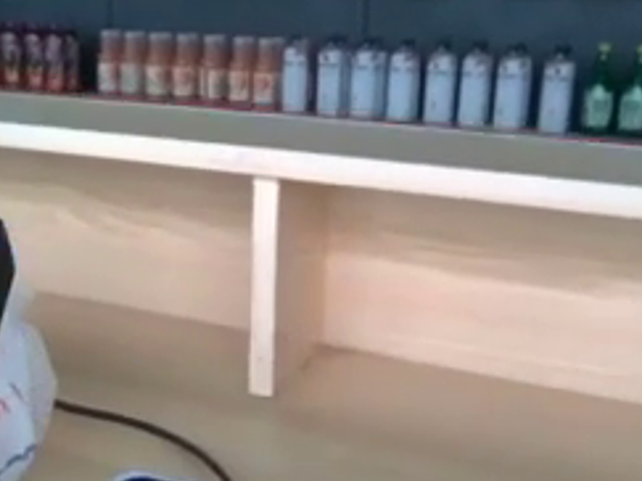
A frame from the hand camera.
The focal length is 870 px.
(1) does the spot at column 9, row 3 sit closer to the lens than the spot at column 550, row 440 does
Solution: Nope.
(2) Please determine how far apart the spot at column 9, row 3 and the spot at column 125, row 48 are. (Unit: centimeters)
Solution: 57.4 centimetres.
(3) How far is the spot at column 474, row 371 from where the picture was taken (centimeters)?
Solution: 60.3 centimetres.
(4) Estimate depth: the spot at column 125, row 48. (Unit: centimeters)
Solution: 229.9 centimetres.
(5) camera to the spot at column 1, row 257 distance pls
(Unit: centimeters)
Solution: 11.4 centimetres.
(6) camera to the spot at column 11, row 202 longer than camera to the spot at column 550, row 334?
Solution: Yep.
